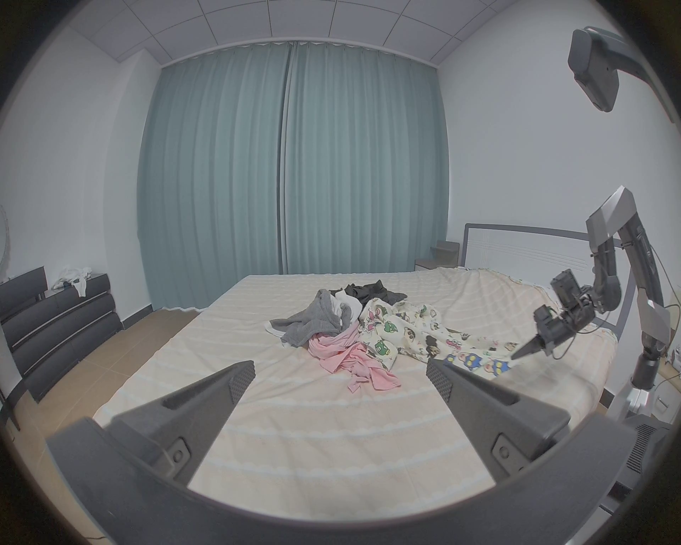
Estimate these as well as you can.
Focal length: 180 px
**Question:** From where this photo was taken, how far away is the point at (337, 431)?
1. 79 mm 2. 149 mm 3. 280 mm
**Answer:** 3

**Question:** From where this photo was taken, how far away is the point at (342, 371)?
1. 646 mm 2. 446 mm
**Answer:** 2

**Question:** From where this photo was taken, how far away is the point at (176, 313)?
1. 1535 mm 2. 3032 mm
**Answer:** 1

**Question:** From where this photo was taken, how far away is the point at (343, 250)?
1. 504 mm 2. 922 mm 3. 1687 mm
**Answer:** 3

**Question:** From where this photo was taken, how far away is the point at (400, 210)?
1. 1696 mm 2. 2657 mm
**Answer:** 1

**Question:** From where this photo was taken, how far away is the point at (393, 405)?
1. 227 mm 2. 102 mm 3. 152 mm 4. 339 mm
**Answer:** 4

